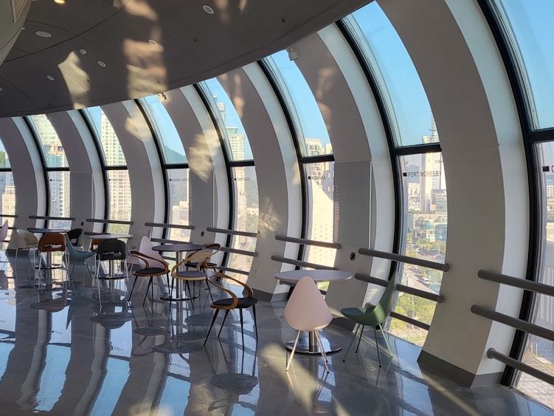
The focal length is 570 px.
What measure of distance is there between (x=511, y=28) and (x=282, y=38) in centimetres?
229

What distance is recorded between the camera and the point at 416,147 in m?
7.10

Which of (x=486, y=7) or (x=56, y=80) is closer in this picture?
(x=486, y=7)

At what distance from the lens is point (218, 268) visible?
1082 centimetres

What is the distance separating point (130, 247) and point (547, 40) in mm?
10548

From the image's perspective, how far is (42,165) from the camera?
15.7 meters

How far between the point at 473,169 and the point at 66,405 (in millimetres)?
4337

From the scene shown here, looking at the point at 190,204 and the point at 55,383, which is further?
the point at 190,204

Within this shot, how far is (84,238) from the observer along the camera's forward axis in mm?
14693

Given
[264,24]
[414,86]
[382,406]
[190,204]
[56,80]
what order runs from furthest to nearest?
[190,204], [56,80], [414,86], [264,24], [382,406]

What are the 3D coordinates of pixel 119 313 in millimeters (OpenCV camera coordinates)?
(-2322, 1551, 8290)

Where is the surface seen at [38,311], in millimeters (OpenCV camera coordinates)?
(-3537, 1533, 8356)

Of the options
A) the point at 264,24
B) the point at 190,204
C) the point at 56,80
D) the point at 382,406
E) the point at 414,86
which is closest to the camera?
the point at 382,406

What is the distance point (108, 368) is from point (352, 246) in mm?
3727

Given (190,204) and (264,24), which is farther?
(190,204)

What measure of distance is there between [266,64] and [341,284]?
3.67 m

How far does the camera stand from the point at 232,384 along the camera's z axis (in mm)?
5328

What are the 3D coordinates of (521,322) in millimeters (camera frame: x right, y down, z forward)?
(2210, 1035, 5139)

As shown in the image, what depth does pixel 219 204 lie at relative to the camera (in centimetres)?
1156

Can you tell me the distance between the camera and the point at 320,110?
7838 millimetres

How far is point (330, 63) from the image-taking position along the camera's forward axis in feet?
23.9

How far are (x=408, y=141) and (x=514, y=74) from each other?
2104mm

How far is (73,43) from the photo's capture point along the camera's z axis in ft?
23.1
